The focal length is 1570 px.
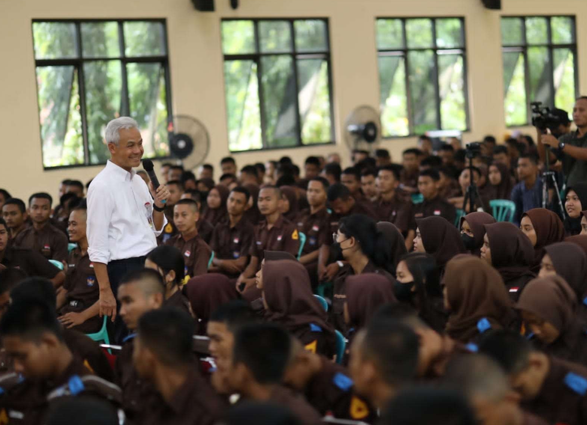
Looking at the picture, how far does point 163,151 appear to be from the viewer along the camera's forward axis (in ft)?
65.6

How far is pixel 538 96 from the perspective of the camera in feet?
86.2

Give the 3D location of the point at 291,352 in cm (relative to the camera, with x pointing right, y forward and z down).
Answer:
(-1, 431, 38)

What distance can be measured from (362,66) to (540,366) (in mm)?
18500

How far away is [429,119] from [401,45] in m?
1.40

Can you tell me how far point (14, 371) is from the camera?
18.4ft

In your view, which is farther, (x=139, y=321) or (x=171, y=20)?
(x=171, y=20)

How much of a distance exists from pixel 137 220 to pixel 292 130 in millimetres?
15326

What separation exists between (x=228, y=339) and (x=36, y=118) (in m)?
13.5

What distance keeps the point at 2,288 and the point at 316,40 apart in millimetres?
15789

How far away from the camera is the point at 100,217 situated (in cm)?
674

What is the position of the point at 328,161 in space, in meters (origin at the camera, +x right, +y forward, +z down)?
(0.45, 20.27, -0.65)

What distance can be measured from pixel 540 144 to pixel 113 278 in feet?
16.6

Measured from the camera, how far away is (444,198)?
41.7ft

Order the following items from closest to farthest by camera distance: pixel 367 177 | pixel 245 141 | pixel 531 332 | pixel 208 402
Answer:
pixel 208 402
pixel 531 332
pixel 367 177
pixel 245 141

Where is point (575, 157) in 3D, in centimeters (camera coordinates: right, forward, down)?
(186, 1039, -36)

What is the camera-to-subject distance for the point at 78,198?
13.9 m

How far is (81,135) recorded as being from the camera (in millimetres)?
19221

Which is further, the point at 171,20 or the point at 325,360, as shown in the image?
the point at 171,20

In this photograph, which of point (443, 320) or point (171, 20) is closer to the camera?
point (443, 320)

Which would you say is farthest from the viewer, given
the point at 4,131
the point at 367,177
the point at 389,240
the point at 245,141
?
the point at 245,141

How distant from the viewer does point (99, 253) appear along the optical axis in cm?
671

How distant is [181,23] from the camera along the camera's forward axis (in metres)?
20.0
